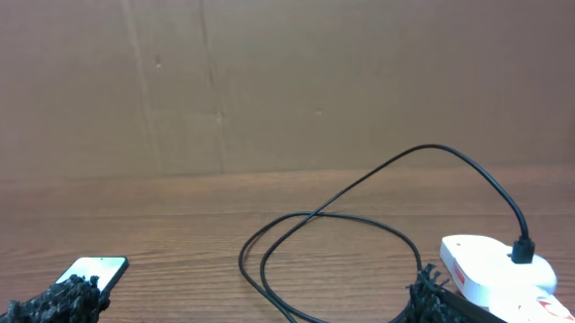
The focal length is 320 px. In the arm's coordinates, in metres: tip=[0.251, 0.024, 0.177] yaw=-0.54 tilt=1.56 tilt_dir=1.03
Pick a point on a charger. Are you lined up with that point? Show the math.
Charger: at (523, 250)
Where the gripper would land if it went straight down: below the picture
Gap right in the picture: about 0.213 m
Gap up in the picture: about 0.146 m
Picture right, in the arm's axes = (cos(yaw), sin(yaw)) = (cos(-0.54), sin(-0.54)) = (0.858, -0.514)
Picture up, in the arm's axes = (-sin(yaw), cos(yaw)) = (0.514, 0.858)
Move = gap right * picture right + gap up * picture up = 0.213 * (0.858, -0.514) + 0.146 * (0.514, 0.858) = (0.258, 0.016) m
Goal = tip + move = (0.251, 0.024) + (0.258, 0.016) = (0.509, 0.040) m
Length of the move = sqrt(0.258^2 + 0.016^2) = 0.258 m
Lined up (within 0.02 m)? 0.258 >= 0.02, so no
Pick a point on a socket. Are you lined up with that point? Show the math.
Socket: at (481, 260)
Where the gripper would land if it went straight down: below the picture
Gap right in the picture: about 0.186 m
Gap up in the picture: about 0.154 m
Picture right, in the arm's axes = (cos(yaw), sin(yaw)) = (cos(-0.54), sin(-0.54)) = (0.858, -0.514)
Picture up, in the arm's axes = (-sin(yaw), cos(yaw)) = (0.514, 0.858)
Move = gap right * picture right + gap up * picture up = 0.186 * (0.858, -0.514) + 0.154 * (0.514, 0.858) = (0.239, 0.037) m
Goal = tip + move = (0.251, 0.024) + (0.239, 0.037) = (0.490, 0.061) m
Length of the move = sqrt(0.239^2 + 0.037^2) = 0.242 m
Lined up (within 0.02 m)? 0.242 >= 0.02, so no
